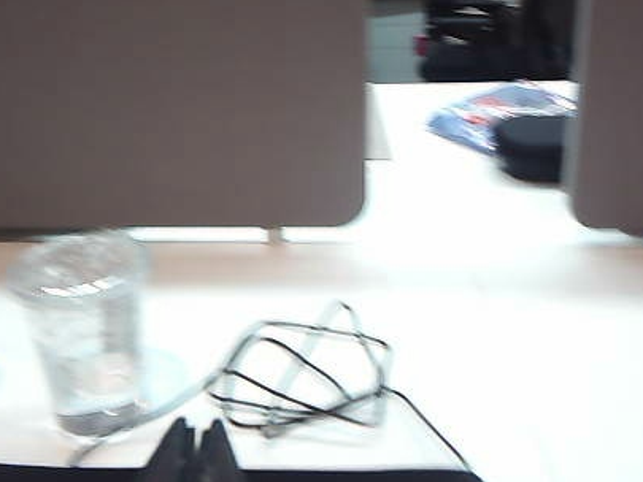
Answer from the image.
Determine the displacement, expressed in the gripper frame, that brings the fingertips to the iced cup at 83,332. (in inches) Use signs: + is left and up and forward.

4.7, -10.1, 11.1

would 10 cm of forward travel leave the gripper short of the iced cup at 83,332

Yes.

